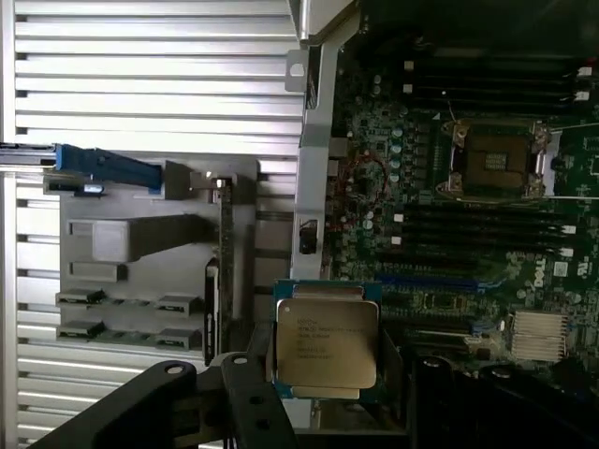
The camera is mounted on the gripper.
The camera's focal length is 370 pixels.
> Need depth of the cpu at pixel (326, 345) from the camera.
Close to 0.135m.
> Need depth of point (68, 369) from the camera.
Close to 0.414m.
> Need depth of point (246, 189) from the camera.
Close to 0.380m.
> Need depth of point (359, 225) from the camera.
Close to 0.356m.
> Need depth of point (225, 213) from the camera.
Close to 0.313m.
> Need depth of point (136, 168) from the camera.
Close to 0.308m.
